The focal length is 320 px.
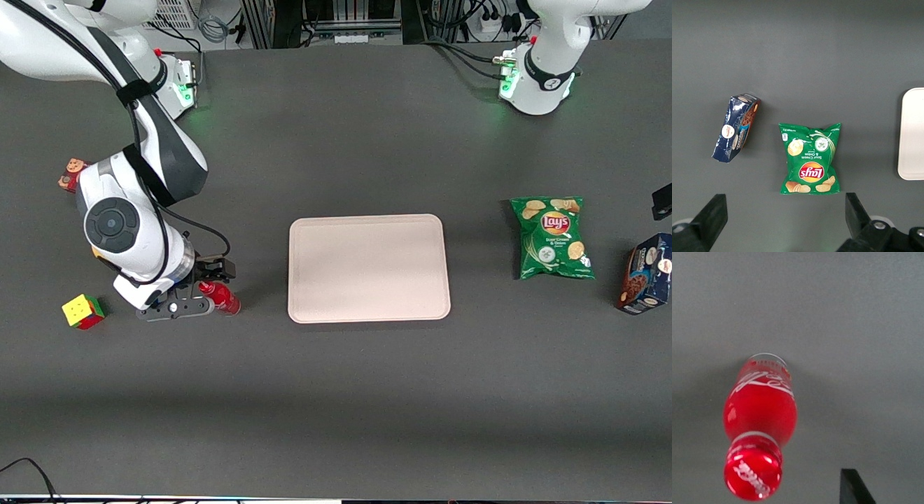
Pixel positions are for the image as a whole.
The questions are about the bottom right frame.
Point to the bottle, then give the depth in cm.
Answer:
(758, 430), 17.4 cm

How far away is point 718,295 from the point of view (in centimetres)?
29.9

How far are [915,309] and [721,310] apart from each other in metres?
0.19

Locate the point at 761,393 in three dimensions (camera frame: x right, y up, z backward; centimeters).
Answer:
(-2.4, -1.0, -20.5)

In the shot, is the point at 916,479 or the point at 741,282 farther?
the point at 916,479

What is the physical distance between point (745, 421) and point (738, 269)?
6.78 inches

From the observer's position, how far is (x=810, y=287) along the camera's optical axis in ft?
1.01

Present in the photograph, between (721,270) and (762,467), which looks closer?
(762,467)

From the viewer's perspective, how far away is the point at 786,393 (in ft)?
0.71

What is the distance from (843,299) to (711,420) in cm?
18.4

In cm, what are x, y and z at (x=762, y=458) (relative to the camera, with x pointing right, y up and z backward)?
(-1.7, -3.8, -14.8)

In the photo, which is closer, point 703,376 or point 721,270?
point 721,270

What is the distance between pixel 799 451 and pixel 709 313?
17.5 centimetres

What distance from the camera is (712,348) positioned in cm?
31.1

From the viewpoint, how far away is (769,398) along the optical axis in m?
0.20

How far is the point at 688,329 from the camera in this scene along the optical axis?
0.30 meters

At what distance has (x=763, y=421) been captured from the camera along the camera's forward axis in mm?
184

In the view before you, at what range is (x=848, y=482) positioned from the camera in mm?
126
